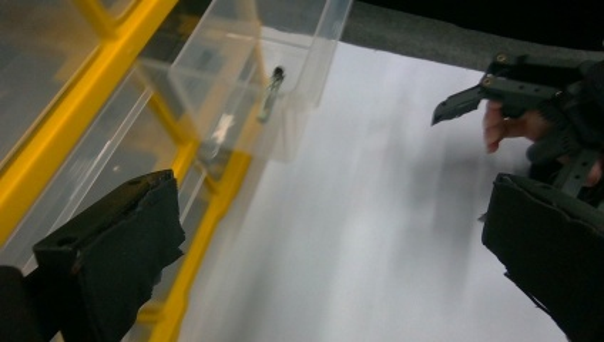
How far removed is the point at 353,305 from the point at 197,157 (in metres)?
0.196

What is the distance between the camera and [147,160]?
0.194 meters

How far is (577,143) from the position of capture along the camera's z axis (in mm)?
216

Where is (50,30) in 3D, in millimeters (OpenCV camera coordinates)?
(-99, -56, 121)

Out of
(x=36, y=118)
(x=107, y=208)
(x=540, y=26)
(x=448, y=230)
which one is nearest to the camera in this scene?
(x=107, y=208)

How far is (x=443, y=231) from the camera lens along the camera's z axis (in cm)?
32.1

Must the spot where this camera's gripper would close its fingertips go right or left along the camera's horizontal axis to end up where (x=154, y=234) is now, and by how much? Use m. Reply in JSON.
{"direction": "left", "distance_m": 0.046}

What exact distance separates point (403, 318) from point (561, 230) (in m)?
0.253

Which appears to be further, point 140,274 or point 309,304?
point 309,304

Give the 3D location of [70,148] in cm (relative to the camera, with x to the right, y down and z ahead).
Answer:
(-10.0, -1.0, 13.3)

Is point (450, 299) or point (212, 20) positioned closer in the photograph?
point (212, 20)

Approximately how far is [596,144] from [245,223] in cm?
29.5

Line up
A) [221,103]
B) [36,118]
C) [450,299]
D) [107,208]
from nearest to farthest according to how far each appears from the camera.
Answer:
[107,208] < [36,118] < [221,103] < [450,299]

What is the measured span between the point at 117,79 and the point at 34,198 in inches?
2.51

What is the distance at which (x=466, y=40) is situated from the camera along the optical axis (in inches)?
50.59

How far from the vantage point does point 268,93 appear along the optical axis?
0.165 metres

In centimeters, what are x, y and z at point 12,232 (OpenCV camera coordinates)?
(-11.2, 2.4, 11.9)

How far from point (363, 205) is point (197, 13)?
0.237 m

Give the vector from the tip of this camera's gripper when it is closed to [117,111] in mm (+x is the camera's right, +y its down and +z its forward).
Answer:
(-100, -37, 37)

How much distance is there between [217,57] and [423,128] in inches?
10.36

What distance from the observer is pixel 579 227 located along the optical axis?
6.4 cm

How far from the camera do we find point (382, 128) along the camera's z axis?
0.378 meters

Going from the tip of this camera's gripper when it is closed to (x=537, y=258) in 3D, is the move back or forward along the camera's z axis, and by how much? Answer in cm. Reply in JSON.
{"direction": "back", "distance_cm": 3.9}

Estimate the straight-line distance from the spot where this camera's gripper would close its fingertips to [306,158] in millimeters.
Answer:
248

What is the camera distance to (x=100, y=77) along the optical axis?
0.140 m

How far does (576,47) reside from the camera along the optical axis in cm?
117.2

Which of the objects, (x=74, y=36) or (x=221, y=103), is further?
(x=221, y=103)
